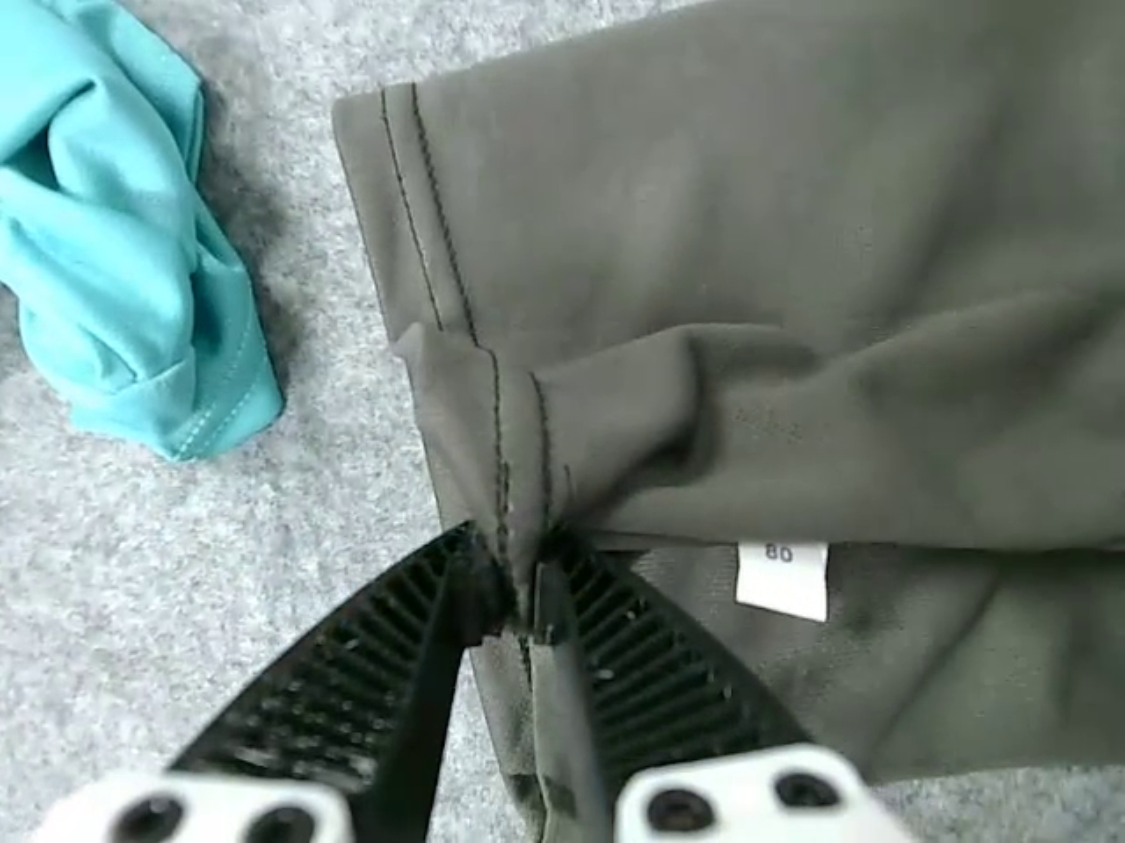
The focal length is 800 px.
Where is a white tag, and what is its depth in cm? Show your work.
Position in the image: (783, 578)
Endpoints: (737, 582), (825, 582)
Apparent span = 825 − 737 = 88 px
Real span ≈ 1.7 cm
Distance from the camera = focal length × real span / apparent span = 800 × 1.7 / 88 = 15.5 cm
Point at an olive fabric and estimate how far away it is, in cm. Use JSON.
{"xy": [740, 271], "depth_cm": 16.2}
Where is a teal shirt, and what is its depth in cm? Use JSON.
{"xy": [123, 271], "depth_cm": 15.4}
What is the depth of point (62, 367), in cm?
15.5
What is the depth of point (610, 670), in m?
0.10
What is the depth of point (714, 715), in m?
0.09
